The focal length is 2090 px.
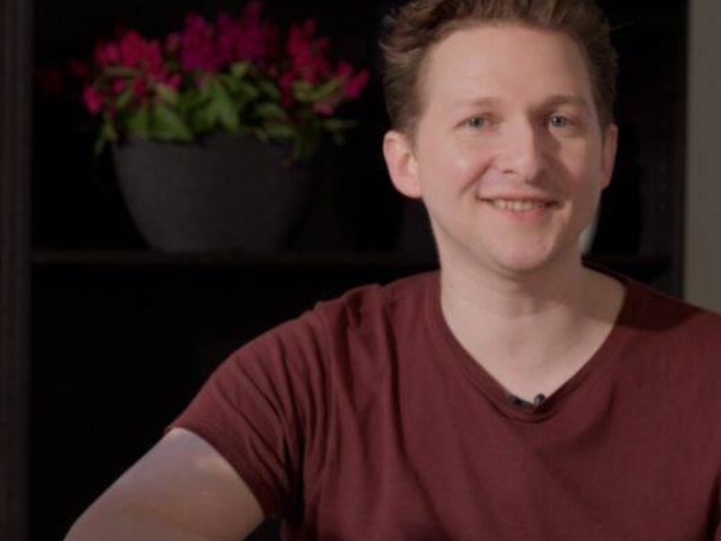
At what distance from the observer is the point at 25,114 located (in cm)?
302

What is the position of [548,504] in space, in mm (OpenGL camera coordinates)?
(180, -225, -2013)

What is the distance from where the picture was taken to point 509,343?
2.08m

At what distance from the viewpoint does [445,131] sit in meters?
2.11

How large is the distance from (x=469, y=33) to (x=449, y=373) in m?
0.34

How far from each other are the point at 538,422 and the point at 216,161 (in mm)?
1233

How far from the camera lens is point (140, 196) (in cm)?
320

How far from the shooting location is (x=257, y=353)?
7.04ft

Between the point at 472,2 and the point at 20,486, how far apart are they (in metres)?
1.25

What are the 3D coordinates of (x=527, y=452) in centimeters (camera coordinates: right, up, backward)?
(16, -18, -203)

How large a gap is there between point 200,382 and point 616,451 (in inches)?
63.6

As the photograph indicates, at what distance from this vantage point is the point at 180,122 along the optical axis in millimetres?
3148

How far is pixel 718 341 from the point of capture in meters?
2.07

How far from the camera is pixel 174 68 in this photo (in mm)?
3182

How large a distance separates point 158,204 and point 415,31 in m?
1.11

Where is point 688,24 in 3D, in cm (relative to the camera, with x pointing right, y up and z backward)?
(57, 43, -372)

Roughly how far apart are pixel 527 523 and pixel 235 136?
4.23 feet

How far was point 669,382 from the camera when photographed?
6.73 feet
